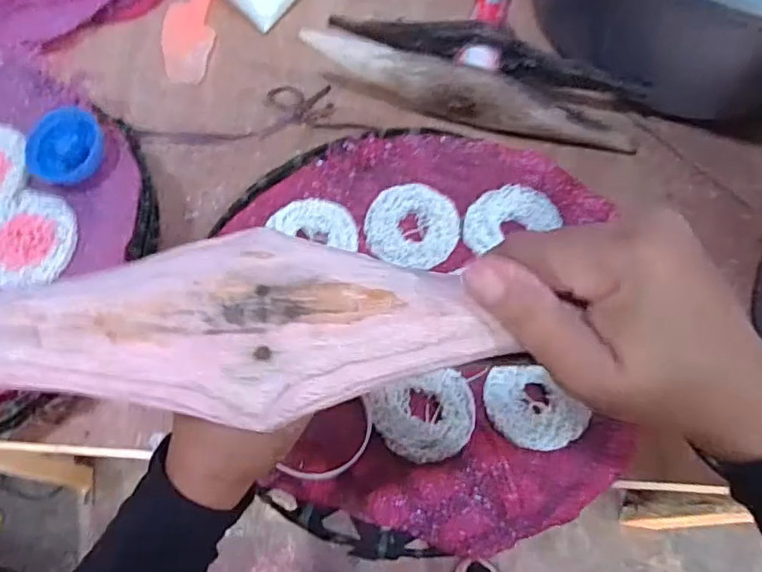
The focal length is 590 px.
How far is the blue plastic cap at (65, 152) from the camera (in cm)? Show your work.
Endpoints: (66, 105), (66, 189)
Actual size ≈ 6.5 cm
Size in the image = 189 − 105 = 84 px
Distance from the camera = focal length × actual size ÷ size in the image = 590 × 6.5 ÷ 84 = 45.7 cm
